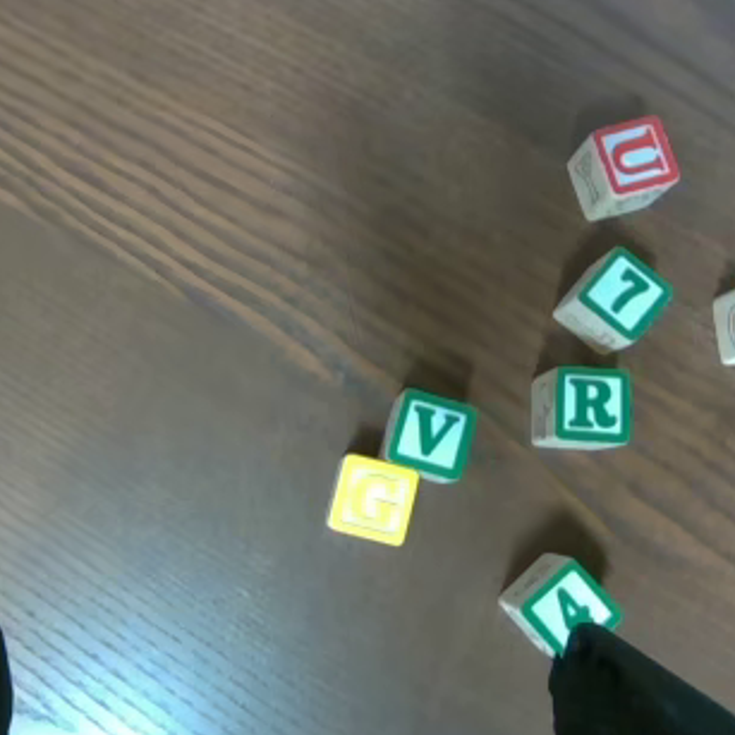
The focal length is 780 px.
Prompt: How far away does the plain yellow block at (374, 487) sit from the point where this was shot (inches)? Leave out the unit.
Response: 12.0

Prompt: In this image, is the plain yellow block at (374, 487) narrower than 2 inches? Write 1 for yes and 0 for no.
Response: 1

